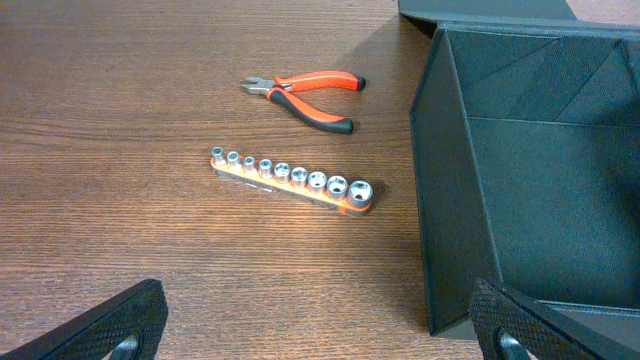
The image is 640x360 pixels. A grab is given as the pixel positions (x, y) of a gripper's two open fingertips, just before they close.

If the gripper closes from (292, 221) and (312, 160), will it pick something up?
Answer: Yes

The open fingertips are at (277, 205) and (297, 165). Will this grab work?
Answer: Yes

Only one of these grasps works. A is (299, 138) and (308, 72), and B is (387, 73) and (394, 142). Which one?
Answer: A

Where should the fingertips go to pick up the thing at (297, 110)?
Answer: [[299, 140], [309, 71]]

